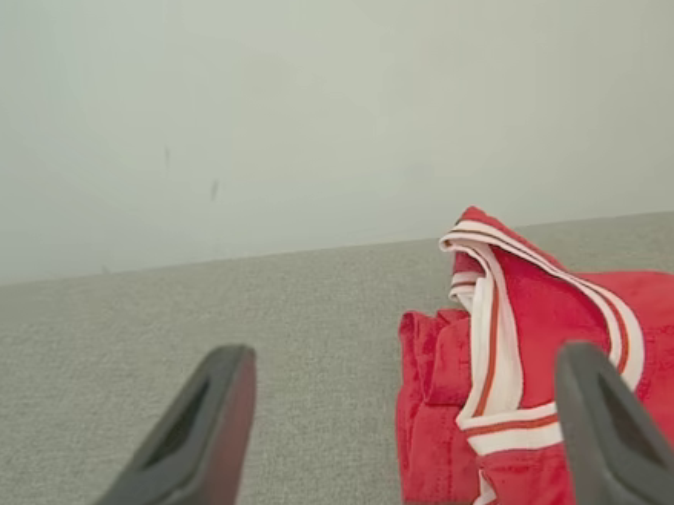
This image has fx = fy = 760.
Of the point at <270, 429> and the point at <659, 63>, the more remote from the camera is the point at <659, 63>.
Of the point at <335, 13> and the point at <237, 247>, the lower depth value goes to the point at <335, 13>.
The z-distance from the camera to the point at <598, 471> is 0.085 metres.
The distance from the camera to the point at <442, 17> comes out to 0.594 metres.
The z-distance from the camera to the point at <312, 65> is 0.616 metres.
